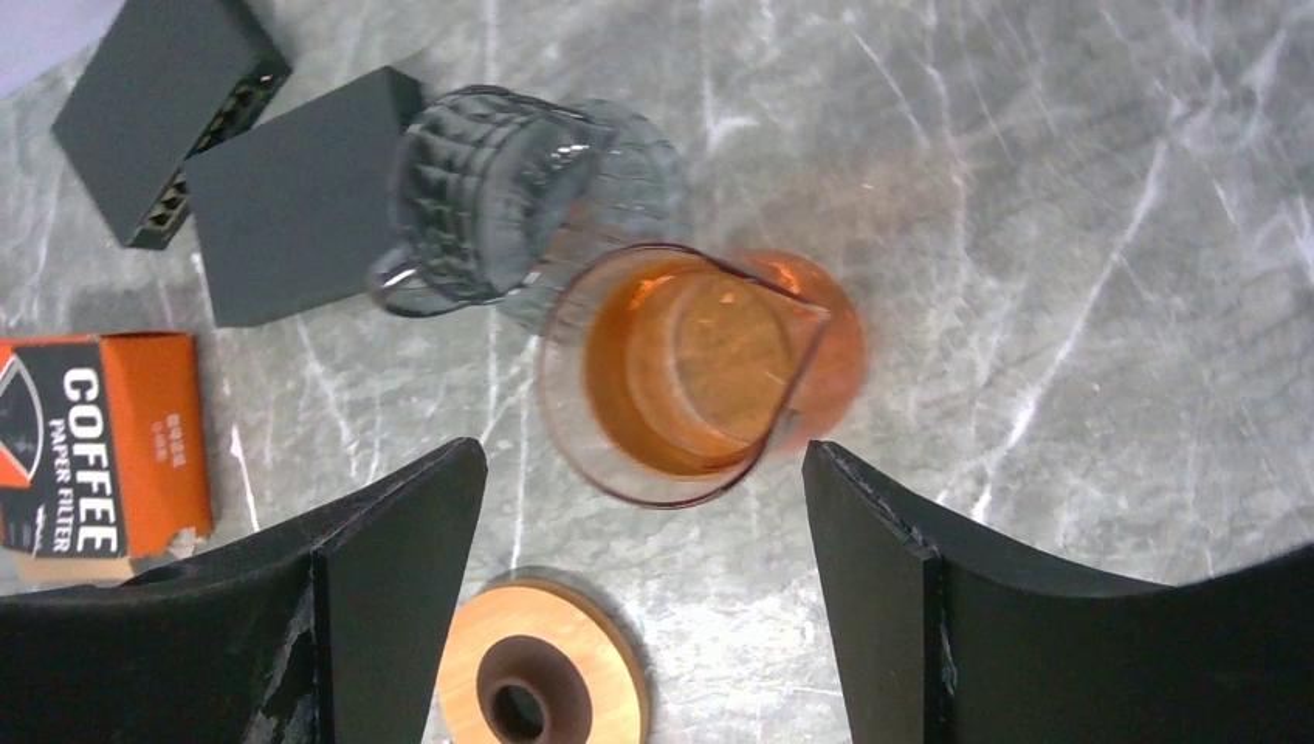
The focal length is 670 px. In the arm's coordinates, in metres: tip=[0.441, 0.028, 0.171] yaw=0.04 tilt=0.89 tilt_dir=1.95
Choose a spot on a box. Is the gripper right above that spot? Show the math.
Box: at (103, 445)
Spot straight below the gripper: (794, 394)
Offset right in the picture ~ -0.394 m
Offset up in the picture ~ -0.037 m
Picture right, in the arm's axes = (cos(yaw), sin(yaw)) = (cos(0.04), sin(0.04)) = (0.999, 0.040)
Picture up, in the arm's axes = (-sin(yaw), cos(yaw)) = (-0.040, 0.999)
Move = offset right * picture right + offset up * picture up = -0.394 * (0.999, 0.040) + (-0.037) * (-0.040, 0.999) = (-0.392, -0.053) m
New position = tip + move = (0.441, 0.028) + (-0.392, -0.053) = (0.049, -0.025) m
Length of the move = sqrt((-0.392)**2 + (-0.053)**2) = 0.396 m
Lined up (within 0.02 m)? 0.396 >= 0.02, so no
